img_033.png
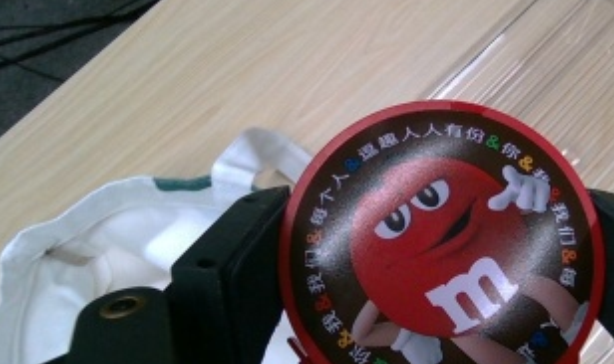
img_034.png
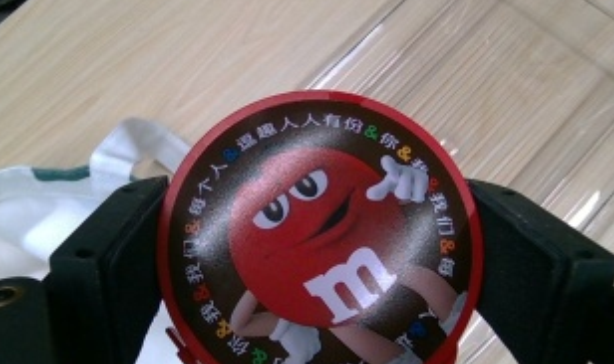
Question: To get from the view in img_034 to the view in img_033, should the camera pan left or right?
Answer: Left.

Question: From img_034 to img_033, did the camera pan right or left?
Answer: Left.

